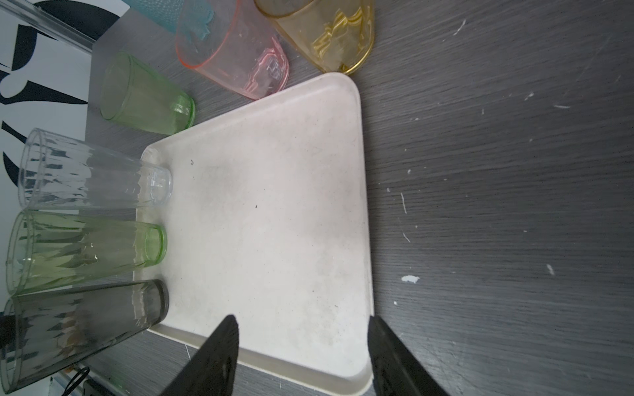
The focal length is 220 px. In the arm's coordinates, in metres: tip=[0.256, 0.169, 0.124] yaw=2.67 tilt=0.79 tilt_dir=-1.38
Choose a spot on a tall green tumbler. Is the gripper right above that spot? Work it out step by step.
Tall green tumbler: at (86, 250)
Where the gripper would land: (377, 279)
Error right in the picture ≈ -0.290 m
Error up in the picture ≈ 0.015 m
Picture right, in the arm's axes = (cos(yaw), sin(yaw)) = (cos(2.67), sin(2.67)) = (-0.891, 0.454)
Picture up, in the arm's axes = (-sin(yaw), cos(yaw)) = (-0.454, -0.891)
Move = error right · picture right + error up · picture up = -0.290 · (-0.891, 0.454) + 0.015 · (-0.454, -0.891) = (0.252, -0.145) m
Goal = tip + move = (0.256, 0.169) + (0.252, -0.145) = (0.508, 0.024) m
Length of the move = √(0.252² + (-0.145)²) = 0.291 m
Lined up (within 0.02 m)? 0.291 ≥ 0.02, so no
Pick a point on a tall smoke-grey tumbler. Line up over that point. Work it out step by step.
Tall smoke-grey tumbler: at (79, 322)
Where the gripper would land: (377, 279)
Error right in the picture ≈ -0.280 m
Error up in the picture ≈ -0.054 m
Picture right, in the arm's axes = (cos(yaw), sin(yaw)) = (cos(2.67), sin(2.67)) = (-0.891, 0.454)
Picture up, in the arm's axes = (-sin(yaw), cos(yaw)) = (-0.454, -0.891)
Move = error right · picture right + error up · picture up = -0.280 · (-0.891, 0.454) + (-0.054) · (-0.454, -0.891) = (0.274, -0.079) m
Goal = tip + move = (0.256, 0.169) + (0.274, -0.079) = (0.530, 0.090) m
Length of the move = √(0.274² + (-0.079)²) = 0.285 m
Lined up before the move (within 0.02 m)? 0.285 ≥ 0.02, so no
